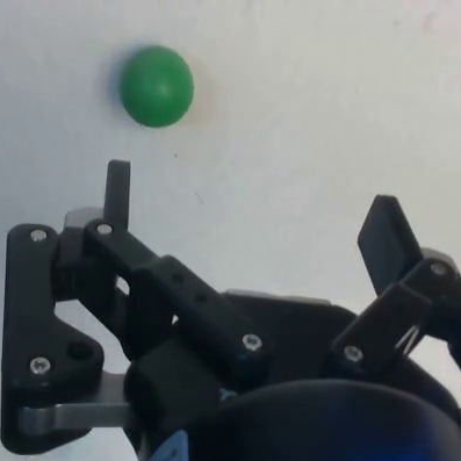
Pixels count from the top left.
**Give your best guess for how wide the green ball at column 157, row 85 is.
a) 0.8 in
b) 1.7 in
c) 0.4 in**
b

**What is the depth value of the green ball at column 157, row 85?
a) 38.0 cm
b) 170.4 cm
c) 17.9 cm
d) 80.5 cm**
a

